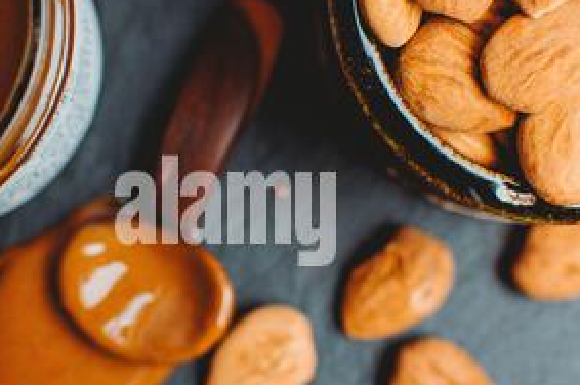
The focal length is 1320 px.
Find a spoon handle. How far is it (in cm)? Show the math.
Position in the image: (222, 87)
Edges: (181, 209), (265, 1)
Size in pixels = √((265 − 181)² + (209 − 1)²) = 224 px
Real size ≈ 4.1 cm
Distance = focal length × real size ÷ size in pixels = 1320 × 4.1 ÷ 224 = 24.2 cm
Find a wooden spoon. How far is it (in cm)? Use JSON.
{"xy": [177, 273], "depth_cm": 24.8}
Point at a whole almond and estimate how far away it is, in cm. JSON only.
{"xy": [548, 54], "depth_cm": 19.8}
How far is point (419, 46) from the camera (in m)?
0.202
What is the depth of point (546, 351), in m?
0.253
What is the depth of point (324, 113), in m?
0.245
